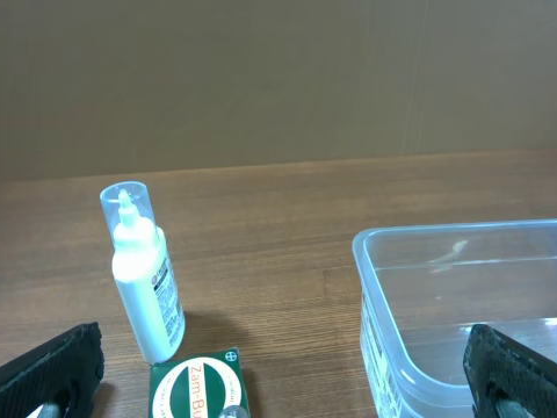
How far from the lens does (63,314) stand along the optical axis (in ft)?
1.139

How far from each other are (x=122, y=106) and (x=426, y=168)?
470 mm

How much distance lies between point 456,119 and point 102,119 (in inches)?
21.77

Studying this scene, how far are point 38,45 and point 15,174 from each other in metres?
0.210

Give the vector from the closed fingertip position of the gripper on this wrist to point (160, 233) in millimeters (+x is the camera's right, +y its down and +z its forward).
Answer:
(-85, -16, 174)

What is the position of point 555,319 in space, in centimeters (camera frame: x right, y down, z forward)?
(23.7, 9.5, 31.4)

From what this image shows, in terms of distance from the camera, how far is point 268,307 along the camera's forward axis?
1.123 feet

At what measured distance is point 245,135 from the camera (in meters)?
0.593

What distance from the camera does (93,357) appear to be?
0.092m

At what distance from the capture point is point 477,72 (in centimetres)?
57.0

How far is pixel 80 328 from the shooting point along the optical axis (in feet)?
0.291

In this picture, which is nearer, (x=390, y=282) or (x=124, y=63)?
(x=390, y=282)

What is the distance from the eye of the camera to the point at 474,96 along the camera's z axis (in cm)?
58.9

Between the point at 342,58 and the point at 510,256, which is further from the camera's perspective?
the point at 342,58

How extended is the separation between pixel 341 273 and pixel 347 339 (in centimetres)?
8.4

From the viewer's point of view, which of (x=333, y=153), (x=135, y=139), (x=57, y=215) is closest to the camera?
(x=57, y=215)

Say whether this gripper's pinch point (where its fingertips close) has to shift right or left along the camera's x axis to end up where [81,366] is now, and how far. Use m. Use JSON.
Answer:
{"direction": "left", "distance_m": 0.047}

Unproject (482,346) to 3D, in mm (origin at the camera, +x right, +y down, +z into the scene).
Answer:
(48, 32, 87)

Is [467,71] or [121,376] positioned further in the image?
[467,71]

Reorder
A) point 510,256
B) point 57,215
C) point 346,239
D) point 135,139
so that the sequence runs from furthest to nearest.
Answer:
point 135,139, point 57,215, point 346,239, point 510,256

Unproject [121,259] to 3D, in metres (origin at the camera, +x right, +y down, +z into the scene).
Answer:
(-0.104, 0.033, 0.250)

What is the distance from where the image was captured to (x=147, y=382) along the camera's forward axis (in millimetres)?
280

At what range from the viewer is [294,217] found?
1.564 feet

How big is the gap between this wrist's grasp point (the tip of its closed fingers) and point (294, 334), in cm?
23.0

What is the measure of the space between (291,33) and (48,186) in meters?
0.431

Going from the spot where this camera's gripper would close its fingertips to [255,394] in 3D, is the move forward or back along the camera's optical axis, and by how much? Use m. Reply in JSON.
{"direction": "forward", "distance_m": 0.173}

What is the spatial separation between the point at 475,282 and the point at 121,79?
510mm
